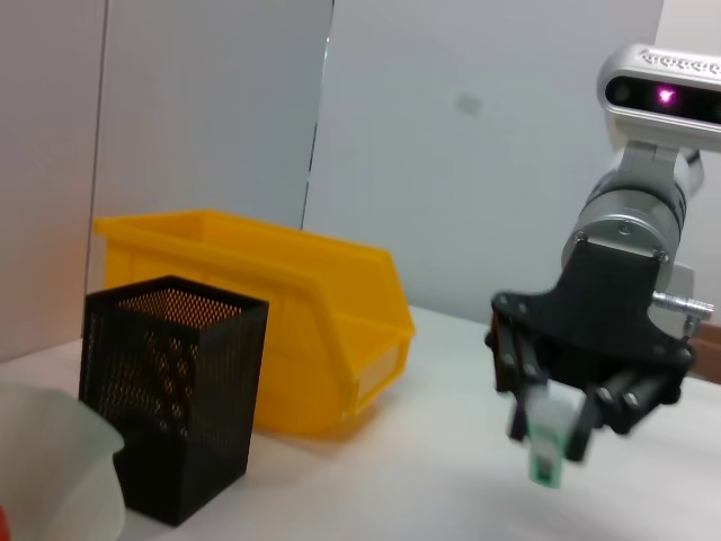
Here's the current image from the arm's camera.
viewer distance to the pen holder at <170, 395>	35.1 cm
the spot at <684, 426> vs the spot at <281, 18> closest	the spot at <684, 426>
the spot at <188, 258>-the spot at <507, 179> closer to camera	the spot at <188, 258>
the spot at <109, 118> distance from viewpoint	57.8 cm
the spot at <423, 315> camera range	87.0 cm
